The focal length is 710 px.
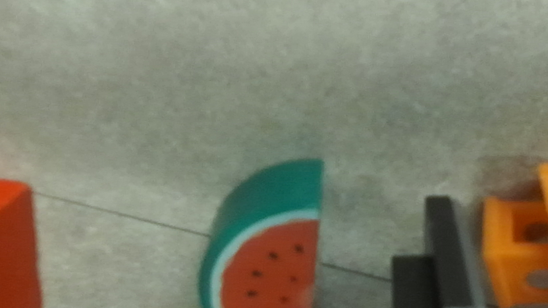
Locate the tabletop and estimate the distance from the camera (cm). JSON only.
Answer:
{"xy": [170, 8], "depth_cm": 15.1}

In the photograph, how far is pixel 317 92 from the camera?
157 mm

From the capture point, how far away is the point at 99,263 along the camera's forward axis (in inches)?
7.34

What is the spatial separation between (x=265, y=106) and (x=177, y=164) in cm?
2.6

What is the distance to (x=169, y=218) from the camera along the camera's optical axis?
0.177m

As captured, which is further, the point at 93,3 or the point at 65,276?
the point at 65,276

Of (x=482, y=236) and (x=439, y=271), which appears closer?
(x=439, y=271)

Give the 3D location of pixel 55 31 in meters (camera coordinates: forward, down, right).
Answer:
(0.156, -0.024, -0.043)

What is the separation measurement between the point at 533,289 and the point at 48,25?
0.119 meters

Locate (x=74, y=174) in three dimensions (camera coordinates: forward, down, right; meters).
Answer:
(0.173, 0.005, -0.045)

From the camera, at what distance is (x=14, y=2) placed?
0.154 m

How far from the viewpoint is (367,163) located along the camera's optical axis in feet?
0.542

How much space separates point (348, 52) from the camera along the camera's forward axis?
0.152 metres

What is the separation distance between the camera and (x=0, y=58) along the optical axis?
0.160m

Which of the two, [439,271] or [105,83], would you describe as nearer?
[439,271]

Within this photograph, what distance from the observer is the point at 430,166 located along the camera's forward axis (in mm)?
164

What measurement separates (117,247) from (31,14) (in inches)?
2.32

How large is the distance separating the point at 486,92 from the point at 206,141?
6.3 centimetres
